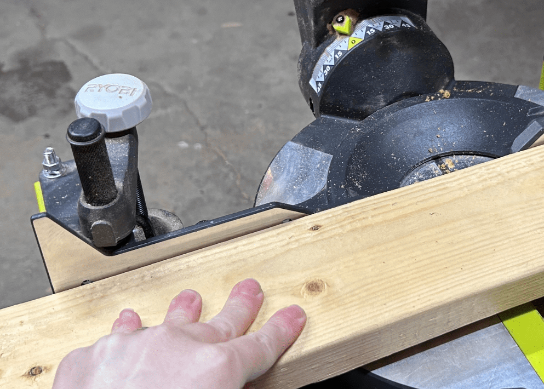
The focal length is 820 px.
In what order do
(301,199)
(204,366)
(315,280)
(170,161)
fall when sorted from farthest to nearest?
(170,161), (301,199), (315,280), (204,366)

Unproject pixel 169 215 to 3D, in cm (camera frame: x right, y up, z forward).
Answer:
(-13, -3, 108)

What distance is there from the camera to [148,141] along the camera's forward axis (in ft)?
8.08

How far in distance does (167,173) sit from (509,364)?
65.8 inches

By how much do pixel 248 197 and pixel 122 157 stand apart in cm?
145

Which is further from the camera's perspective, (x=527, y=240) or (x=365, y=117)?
(x=365, y=117)

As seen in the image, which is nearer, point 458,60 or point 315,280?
point 315,280

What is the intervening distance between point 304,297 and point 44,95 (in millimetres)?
2005

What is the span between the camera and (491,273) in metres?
0.77

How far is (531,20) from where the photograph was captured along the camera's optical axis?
277cm

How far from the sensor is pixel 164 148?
8.01 feet

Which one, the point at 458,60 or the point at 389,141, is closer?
the point at 389,141

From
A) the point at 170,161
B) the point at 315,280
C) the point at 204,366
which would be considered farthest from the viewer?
the point at 170,161

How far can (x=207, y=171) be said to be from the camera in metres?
2.38

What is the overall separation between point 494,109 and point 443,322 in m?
0.40

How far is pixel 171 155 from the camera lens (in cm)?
242

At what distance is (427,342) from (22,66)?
2.16 meters

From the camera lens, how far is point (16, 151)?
246 centimetres

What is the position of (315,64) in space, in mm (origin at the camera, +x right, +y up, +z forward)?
(59, 176, 1107)

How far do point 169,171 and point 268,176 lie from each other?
134 cm

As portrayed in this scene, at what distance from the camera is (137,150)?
2.83 ft

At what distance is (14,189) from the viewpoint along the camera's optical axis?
2368 millimetres

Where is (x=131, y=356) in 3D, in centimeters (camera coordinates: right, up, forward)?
(-11, -13, 69)
